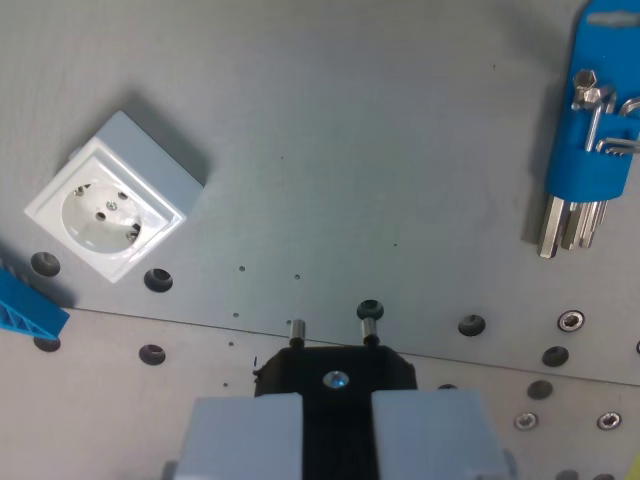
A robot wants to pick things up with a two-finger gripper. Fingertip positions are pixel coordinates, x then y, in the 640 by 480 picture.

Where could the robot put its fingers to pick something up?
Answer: [[81, 116], [151, 262]]

